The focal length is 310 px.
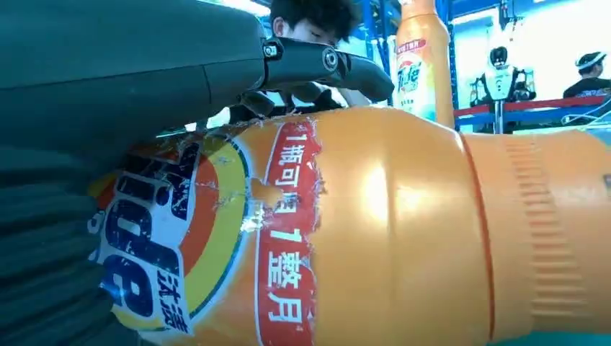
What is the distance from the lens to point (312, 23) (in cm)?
83.6
